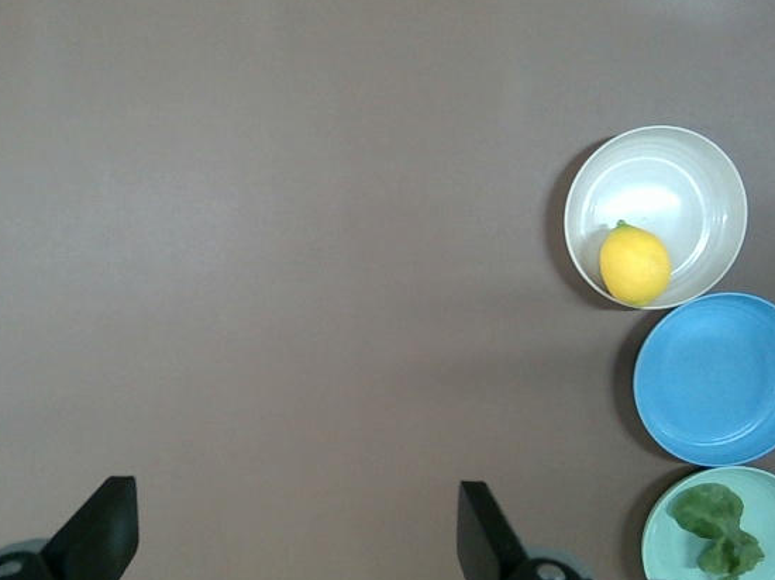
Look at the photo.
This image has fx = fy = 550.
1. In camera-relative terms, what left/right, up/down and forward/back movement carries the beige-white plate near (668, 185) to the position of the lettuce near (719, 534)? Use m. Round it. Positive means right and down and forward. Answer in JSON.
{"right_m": 0.06, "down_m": 0.39, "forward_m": 0.01}
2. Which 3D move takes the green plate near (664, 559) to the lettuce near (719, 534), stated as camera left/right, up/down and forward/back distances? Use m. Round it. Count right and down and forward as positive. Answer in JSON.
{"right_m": 0.05, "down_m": -0.04, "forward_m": -0.02}
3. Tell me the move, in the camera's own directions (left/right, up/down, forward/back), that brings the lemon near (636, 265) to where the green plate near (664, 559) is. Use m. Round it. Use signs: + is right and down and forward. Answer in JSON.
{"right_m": 0.08, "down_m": 0.34, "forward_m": 0.08}
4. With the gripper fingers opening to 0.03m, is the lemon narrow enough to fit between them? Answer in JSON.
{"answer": false}
